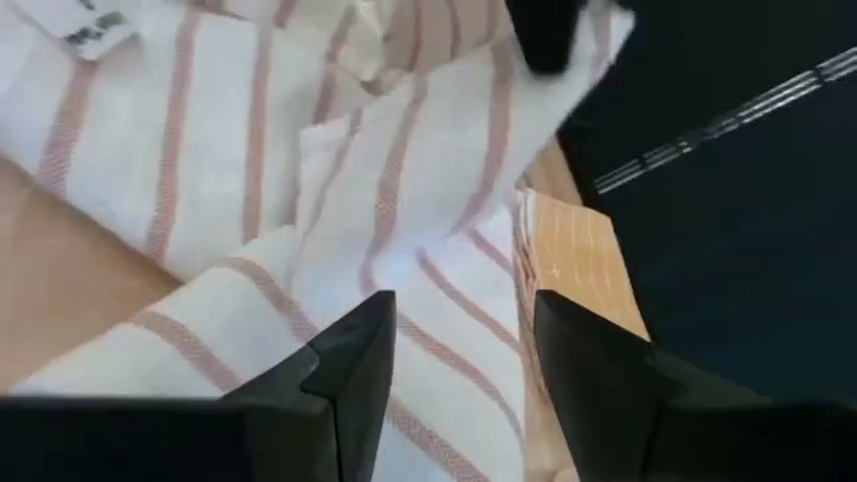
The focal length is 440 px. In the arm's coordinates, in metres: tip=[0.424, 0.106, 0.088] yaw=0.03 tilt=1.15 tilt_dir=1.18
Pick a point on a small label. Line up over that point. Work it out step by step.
Small label: at (85, 22)
Going straight down, the gripper lands at: (286, 396)
Gap right in the picture: about -0.114 m
Gap up in the picture: about 0.111 m
Picture right, in the arm's axes = (cos(yaw), sin(yaw)) = (cos(0.03), sin(0.03)) = (1.000, 0.030)
Picture up, in the arm's axes = (-sin(yaw), cos(yaw)) = (-0.030, 1.000)
Move = gap right * picture right + gap up * picture up = -0.114 * (1.000, 0.030) + 0.111 * (-0.030, 1.000) = (-0.117, 0.108) m
Goal = tip + move = (0.424, 0.106) + (-0.117, 0.108) = (0.307, 0.214) m
Length of the move = sqrt((-0.117)^2 + 0.108^2) = 0.159 m
Lined up already (within 0.02 m)? 0.159 >= 0.02, so no
